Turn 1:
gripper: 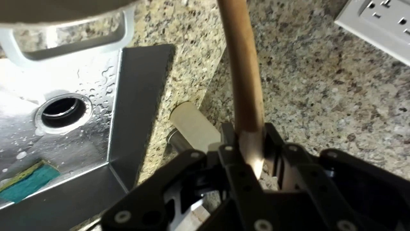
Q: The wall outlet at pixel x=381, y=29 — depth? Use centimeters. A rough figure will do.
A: 28 cm
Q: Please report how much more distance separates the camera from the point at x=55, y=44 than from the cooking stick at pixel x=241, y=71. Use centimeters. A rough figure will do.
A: 9 cm
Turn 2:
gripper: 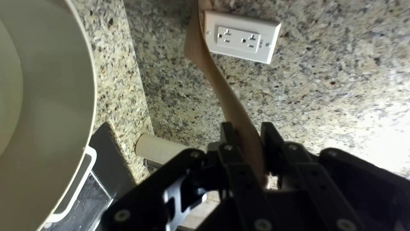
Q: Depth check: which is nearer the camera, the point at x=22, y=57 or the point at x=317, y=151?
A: the point at x=22, y=57
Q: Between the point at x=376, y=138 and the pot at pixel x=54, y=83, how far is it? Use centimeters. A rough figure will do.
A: 50 cm
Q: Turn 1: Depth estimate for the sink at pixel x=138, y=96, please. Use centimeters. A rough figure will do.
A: 51 cm
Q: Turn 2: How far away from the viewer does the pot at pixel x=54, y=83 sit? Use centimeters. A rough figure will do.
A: 23 cm
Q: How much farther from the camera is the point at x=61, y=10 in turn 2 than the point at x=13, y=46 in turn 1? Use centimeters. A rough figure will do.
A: 5 cm
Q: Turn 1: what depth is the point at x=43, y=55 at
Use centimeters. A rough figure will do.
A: 15 cm
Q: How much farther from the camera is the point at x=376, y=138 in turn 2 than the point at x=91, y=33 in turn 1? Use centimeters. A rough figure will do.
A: 16 cm
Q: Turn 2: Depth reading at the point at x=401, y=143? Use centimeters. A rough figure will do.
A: 42 cm
